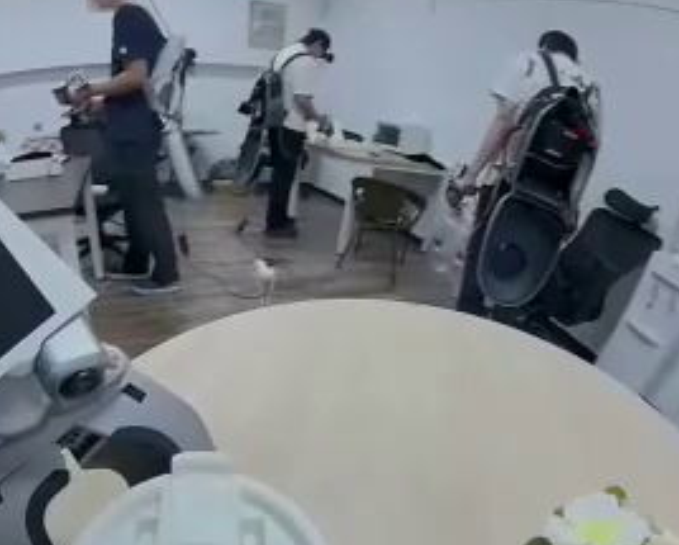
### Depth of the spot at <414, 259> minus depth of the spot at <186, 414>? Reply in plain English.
The spot at <414, 259> is farther from the camera than the spot at <186, 414> by 3.14 m.

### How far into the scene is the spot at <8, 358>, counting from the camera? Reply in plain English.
The camera's distance to the spot at <8, 358> comes out to 0.10 m.

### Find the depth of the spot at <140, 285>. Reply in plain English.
The camera sees the spot at <140, 285> at a depth of 2.15 m.

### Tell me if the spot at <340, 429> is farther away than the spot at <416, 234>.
no

